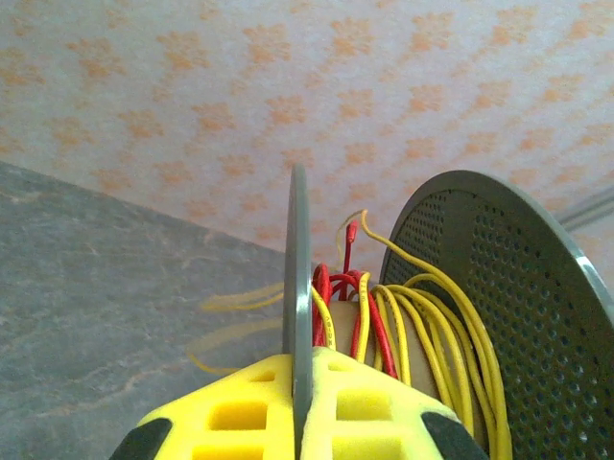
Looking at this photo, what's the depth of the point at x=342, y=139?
Estimated at 55.3 centimetres.
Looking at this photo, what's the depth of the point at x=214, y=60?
Estimated at 43.2 centimetres.
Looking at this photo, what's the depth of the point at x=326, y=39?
Estimated at 42.4 centimetres.
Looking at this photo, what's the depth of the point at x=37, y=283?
Estimated at 47.0 centimetres.
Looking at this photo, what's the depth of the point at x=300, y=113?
Estimated at 50.7 centimetres.
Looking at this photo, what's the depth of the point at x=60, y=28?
Estimated at 38.5 centimetres.
